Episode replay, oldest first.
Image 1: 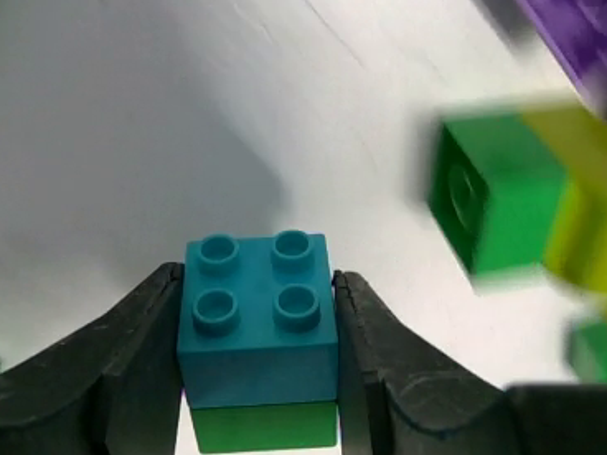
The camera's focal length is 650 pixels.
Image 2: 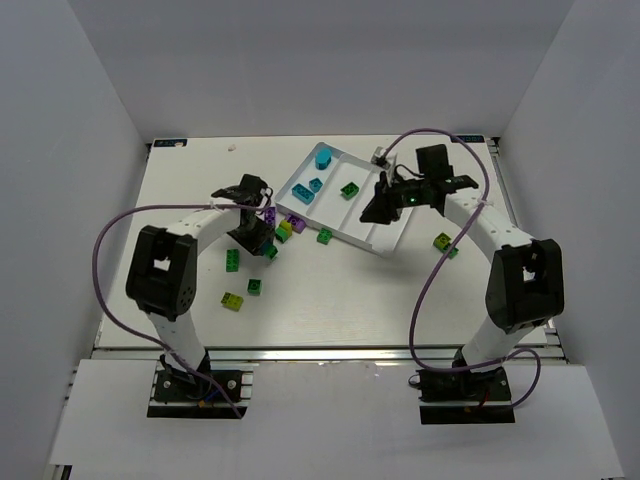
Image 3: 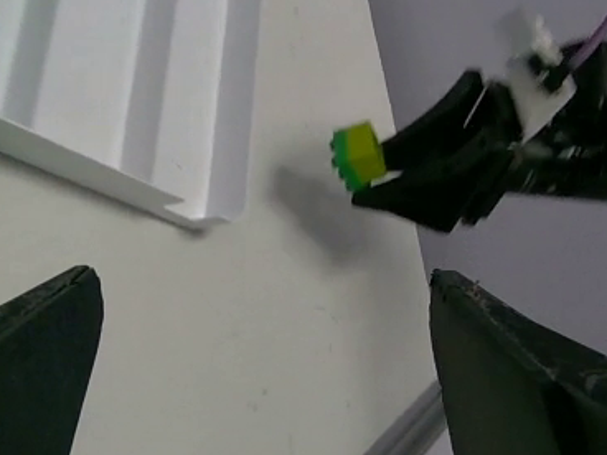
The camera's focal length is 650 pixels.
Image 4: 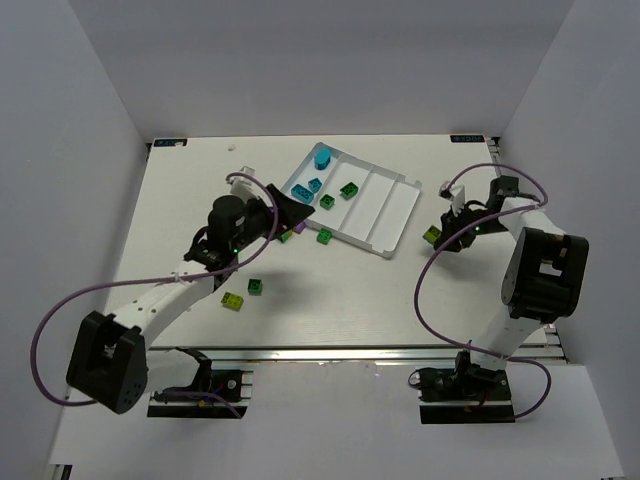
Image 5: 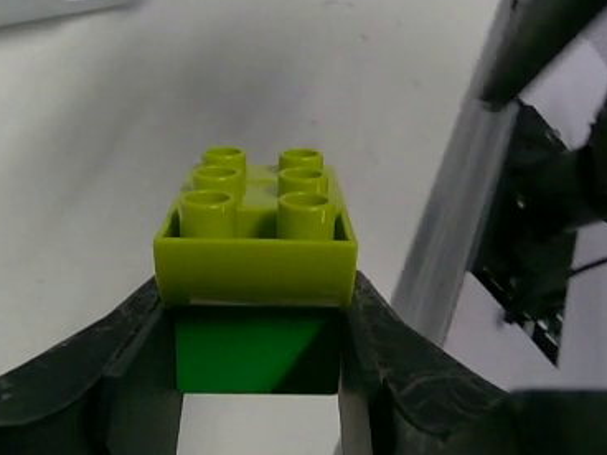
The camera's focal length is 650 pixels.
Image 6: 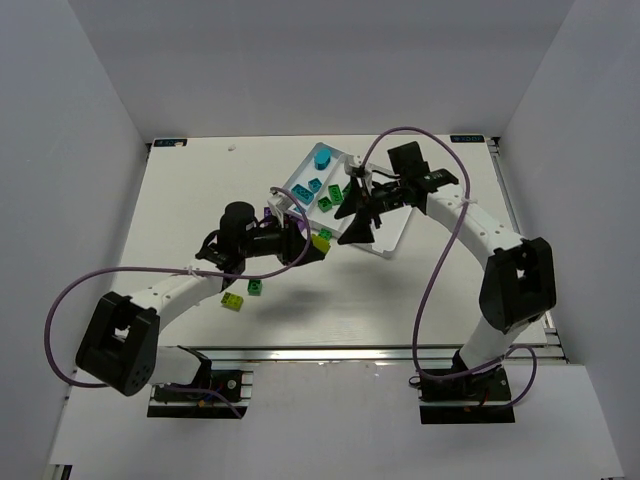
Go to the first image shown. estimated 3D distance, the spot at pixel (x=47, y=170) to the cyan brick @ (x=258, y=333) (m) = 0.066
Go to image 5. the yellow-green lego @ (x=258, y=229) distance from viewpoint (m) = 0.111
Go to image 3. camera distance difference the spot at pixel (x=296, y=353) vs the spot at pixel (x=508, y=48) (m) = 0.102
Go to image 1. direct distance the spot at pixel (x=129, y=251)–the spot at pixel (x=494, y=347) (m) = 0.138
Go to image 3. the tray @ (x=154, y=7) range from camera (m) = 0.424
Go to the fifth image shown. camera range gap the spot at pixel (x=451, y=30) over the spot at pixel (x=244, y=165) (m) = 0.425
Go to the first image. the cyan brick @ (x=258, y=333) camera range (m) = 0.127
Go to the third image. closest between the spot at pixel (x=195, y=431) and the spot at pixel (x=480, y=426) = spot at pixel (x=480, y=426)
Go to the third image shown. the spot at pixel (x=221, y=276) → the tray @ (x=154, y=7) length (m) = 0.189
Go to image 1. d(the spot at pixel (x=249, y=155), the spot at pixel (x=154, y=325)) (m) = 0.063
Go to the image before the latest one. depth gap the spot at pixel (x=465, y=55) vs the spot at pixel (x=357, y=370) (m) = 0.465
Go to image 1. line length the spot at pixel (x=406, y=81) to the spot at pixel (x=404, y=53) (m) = 0.008
